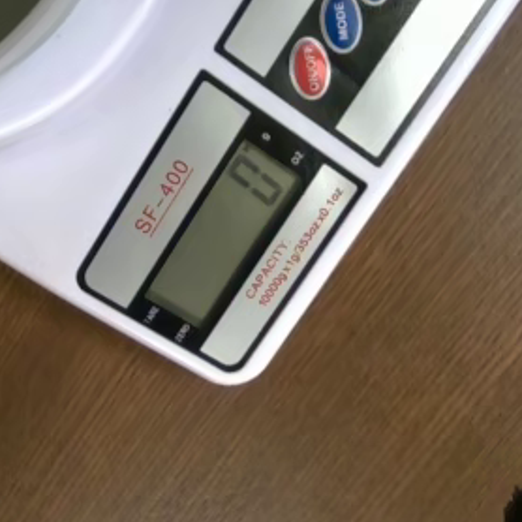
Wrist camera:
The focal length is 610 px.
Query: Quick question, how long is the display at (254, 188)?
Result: I'd guess 5.2 centimeters.
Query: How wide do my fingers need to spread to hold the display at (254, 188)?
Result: Maybe 1.9 centimeters.
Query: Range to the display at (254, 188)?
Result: The depth is 17.0 centimeters.
